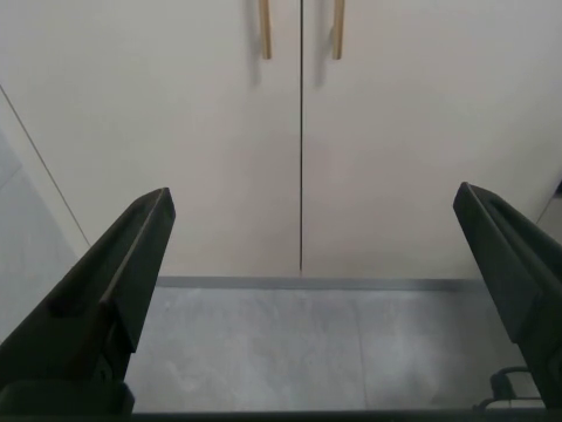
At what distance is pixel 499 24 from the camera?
0.414 metres

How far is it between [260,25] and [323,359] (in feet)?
1.999

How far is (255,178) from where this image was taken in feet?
1.940

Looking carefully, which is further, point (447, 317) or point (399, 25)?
point (447, 317)

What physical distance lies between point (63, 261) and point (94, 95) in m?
0.337

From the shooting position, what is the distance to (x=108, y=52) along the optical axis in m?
0.465

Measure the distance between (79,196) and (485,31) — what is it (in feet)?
2.100

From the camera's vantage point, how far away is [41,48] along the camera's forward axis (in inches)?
18.42

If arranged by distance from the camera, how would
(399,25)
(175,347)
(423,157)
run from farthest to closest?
(175,347) → (423,157) → (399,25)

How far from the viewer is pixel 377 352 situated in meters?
0.749

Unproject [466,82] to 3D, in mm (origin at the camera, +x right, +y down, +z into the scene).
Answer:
(233, -161, 464)

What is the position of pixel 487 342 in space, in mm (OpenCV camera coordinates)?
(425, 271, 752)

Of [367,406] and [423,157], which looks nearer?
[423,157]

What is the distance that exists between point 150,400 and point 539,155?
77.4 cm

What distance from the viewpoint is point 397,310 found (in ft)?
2.660

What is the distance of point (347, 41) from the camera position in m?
0.439

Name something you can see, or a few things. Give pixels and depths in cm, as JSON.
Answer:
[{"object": "cabinet doors", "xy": [302, 129], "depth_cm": 52.7}]

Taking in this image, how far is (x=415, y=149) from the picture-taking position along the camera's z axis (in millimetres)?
538
